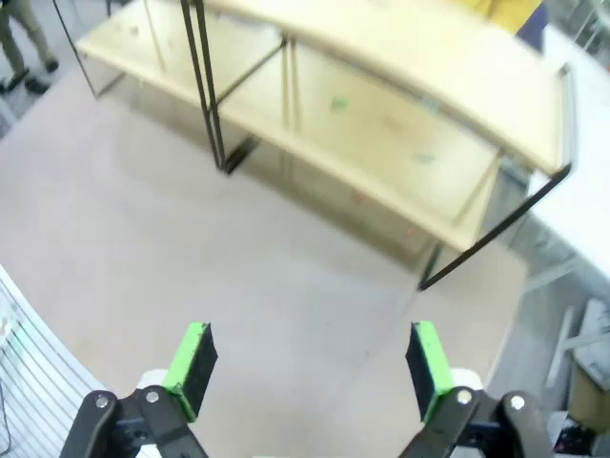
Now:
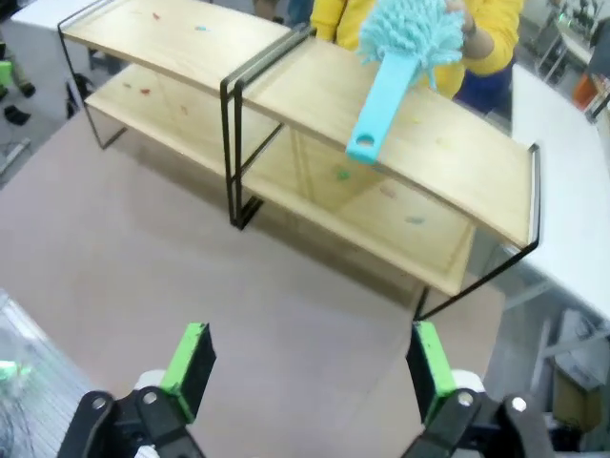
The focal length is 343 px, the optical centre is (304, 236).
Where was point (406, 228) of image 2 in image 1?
[412, 168]
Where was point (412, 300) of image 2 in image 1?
[419, 262]
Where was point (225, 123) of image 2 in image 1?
[195, 36]
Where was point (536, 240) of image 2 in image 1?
[568, 165]
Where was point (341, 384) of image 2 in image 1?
[330, 353]
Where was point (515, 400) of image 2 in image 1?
on the gripper
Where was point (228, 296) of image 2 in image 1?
[207, 244]
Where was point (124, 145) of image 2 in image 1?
[117, 93]
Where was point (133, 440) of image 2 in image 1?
on the gripper
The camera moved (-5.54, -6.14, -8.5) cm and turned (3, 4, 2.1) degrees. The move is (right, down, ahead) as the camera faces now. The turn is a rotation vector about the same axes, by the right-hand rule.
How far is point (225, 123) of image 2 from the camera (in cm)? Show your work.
In image 1: (195, 36)
Lens distortion: too large to triangulate
Estimated depth ≈ 42.8 cm
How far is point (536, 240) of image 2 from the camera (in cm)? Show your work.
In image 1: (568, 165)
Lens distortion: too large to triangulate
Estimated depth ≈ 33.3 cm
